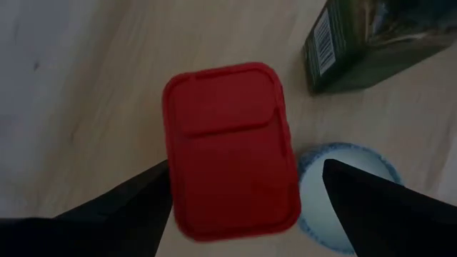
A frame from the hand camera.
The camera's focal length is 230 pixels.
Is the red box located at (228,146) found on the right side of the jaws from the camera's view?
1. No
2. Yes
1
